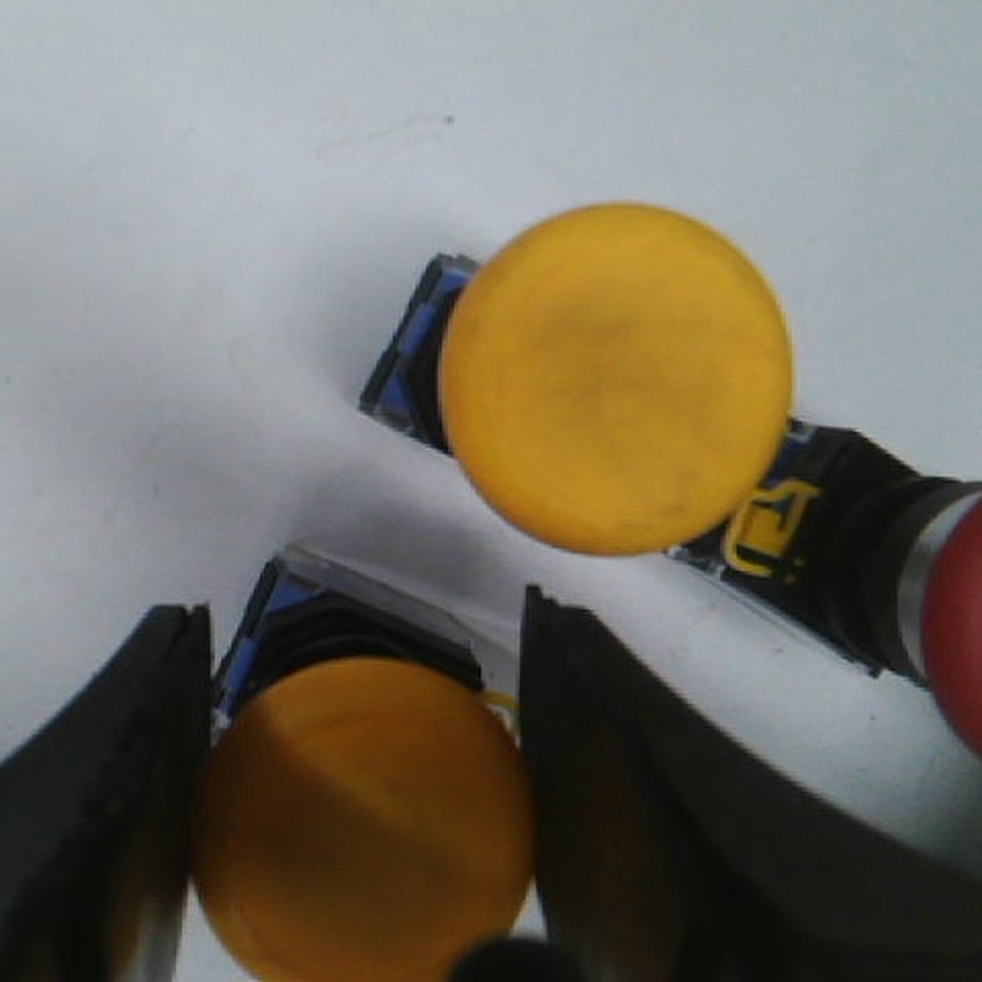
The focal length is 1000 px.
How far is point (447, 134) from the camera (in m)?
0.178
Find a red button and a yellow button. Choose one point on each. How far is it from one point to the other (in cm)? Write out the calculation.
Red button: at (970, 584), depth ≈ 11.2 cm
Yellow button: at (616, 367), depth ≈ 10.6 cm
Difference across the image ≈ 4.7 cm
Depth difference = 11.2 - 10.6 = 0.6 cm
Distance = √(difference across the image² + depth difference²) = √(4.7² + 0.6²) = 4.7 cm
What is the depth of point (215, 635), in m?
0.179
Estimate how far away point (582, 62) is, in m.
0.179
